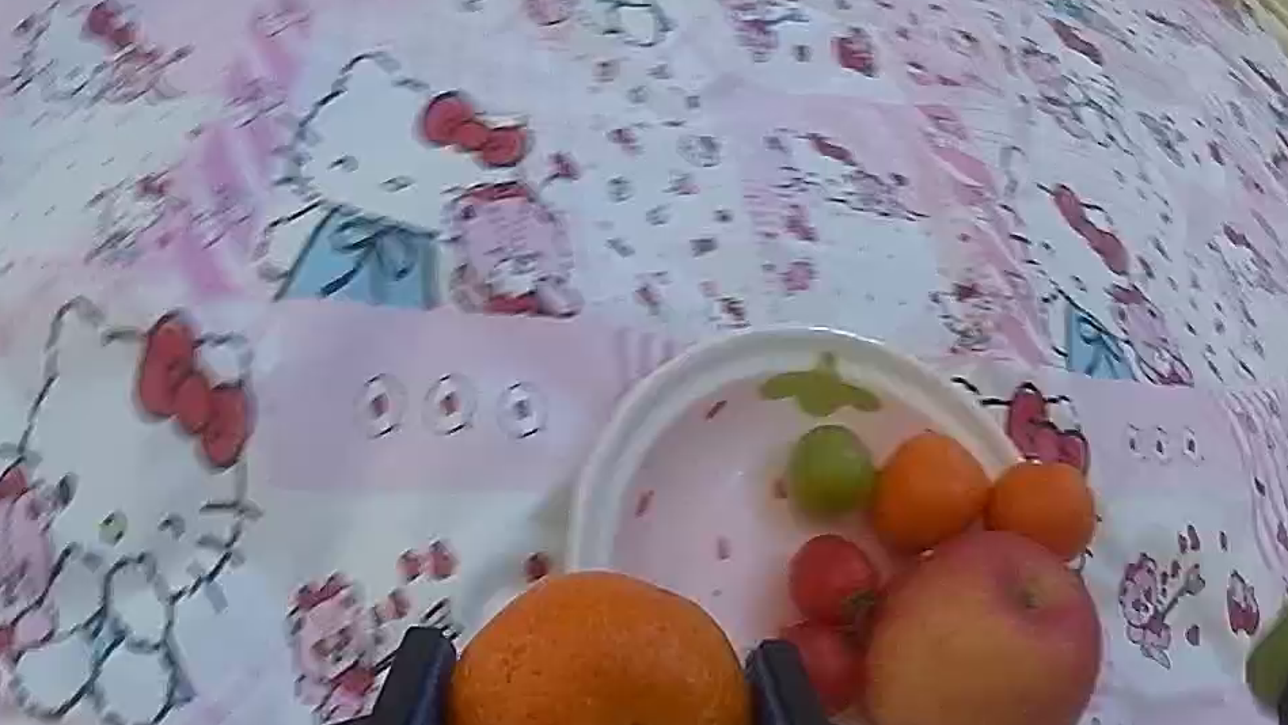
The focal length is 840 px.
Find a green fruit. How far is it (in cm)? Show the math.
Location: (831, 469)
Opposite edges: (797, 442), (863, 508)
Span in the image = sqrt((863 - 797)**2 + (508 - 442)**2) = 93 px
Actual span ~ 3.3 cm
Distance = focal length * actual span / span in the image = 840 * 3.3 / 93 = 29.8 cm
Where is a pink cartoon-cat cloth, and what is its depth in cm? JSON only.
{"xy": [349, 228], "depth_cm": 26.4}
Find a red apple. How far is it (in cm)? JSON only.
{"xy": [987, 670], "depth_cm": 21.1}
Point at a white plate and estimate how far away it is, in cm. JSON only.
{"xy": [675, 405], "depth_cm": 27.6}
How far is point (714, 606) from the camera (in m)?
0.271
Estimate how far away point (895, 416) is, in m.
0.306
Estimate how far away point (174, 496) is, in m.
0.226
